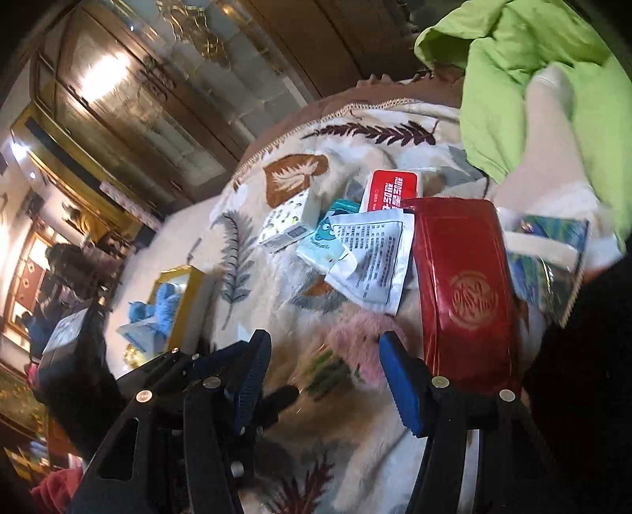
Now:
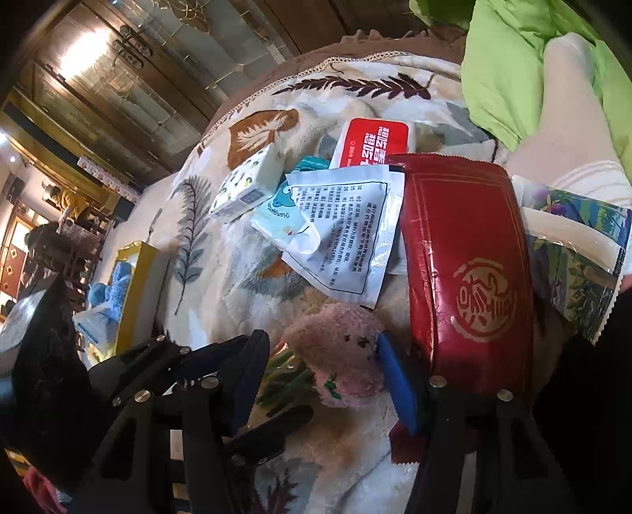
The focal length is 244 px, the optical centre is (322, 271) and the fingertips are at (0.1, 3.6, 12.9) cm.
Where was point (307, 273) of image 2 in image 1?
[346, 289]
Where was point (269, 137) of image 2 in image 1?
[305, 180]
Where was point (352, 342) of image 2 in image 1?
[368, 341]
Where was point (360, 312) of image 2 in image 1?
[378, 318]
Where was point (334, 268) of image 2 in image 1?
[366, 285]
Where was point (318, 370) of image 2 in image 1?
[349, 363]
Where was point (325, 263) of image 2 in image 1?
[360, 281]
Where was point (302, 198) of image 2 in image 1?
[342, 234]
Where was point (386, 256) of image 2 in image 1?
[403, 275]
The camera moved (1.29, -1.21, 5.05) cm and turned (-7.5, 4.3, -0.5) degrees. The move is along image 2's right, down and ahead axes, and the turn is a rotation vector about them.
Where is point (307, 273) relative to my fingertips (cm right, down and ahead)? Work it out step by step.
Same point in image 1: (346, 289)
Lens distortion: small
Without the rotation = (346, 289) rotated by (7.5, -4.3, 0.5) degrees = (328, 257)
Shift in x = 328 - 307 = 21 px
Pixels from centre = 328 - 322 = 6 px
Depth = (focal length × move right - pixels from centre × move ahead) / shift = (244 × 1.29 - 6 × 5.05) / 21 = (314.76 - 30.3) / 21 = 284.46 / 21 = 13.5 cm
Right of the camera = (x - centre x) × depth / focal length = (307 - 322) × 13.5 / 244 = -0.8 cm
Down from the camera = (y - centre y) × depth / focal length = (273 - 271) × 13.5 / 244 = 0.1 cm
Offset = (right, down, depth) - fingertips = (-0.8, 0.1, 13.5) - (0.1, 3.6, 12.9) = (-0.9, -3.5, 0.6) cm
Would closing now pinch that exact spot? no
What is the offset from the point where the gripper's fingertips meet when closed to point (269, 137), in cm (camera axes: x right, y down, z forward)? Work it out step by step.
Same point in image 1: (305, 180)
Lens distortion: too large to triangulate
Depth by eye ≈ 22.2 cm
Right of the camera ≈ -5.5 cm
Down from the camera ≈ -14.0 cm
Offset = (right, down, depth) - fingertips = (-5.5, -14.0, 22.2) - (0.1, 3.6, 12.9) = (-5.6, -17.6, 9.3) cm
Would closing now pinch that exact spot? no
